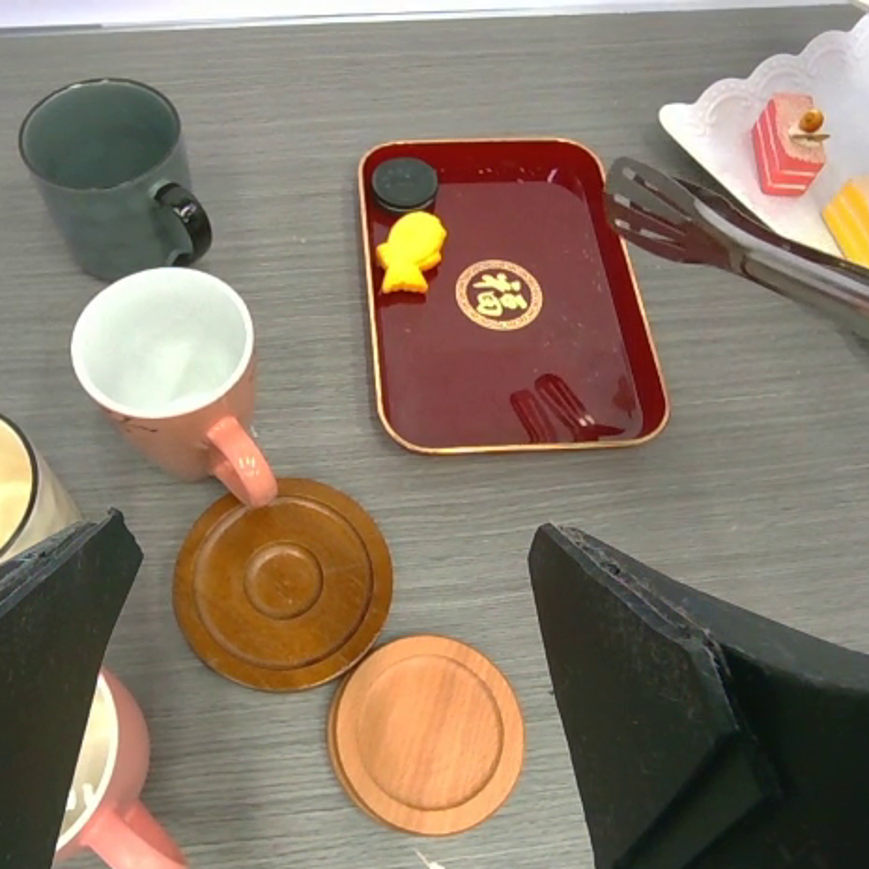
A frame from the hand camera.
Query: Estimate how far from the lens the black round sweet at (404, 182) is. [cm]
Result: Depth: 49.3cm.
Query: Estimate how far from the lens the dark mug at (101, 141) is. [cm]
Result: Depth: 44.6cm.
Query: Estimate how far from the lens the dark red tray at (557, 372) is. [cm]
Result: Depth: 44.2cm.
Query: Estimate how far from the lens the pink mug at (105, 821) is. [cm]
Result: Depth: 25.4cm.
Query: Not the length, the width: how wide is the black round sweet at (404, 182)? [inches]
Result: 1.7in
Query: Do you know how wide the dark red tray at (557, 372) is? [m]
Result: 0.168m
